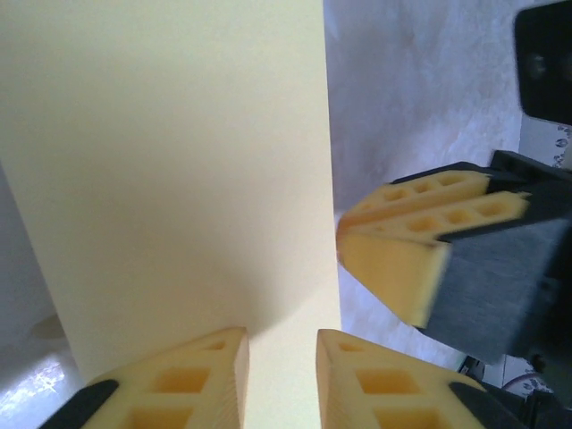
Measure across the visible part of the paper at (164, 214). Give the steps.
Actual size ≈ 7.8 cm
Endpoints: (21, 214), (332, 214)
Apparent size = 332 − 21 = 311 px
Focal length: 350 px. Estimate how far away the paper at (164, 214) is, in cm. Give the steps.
Depth = focal length × actual size ÷ apparent size = 350 × 7.8 ÷ 311 = 8.8 cm
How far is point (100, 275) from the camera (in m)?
0.084
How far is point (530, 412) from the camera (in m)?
0.382
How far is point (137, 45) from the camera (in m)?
0.079
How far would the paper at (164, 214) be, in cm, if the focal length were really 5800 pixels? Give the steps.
Depth = focal length × actual size ÷ apparent size = 5800 × 7.8 ÷ 311 = 145.5 cm
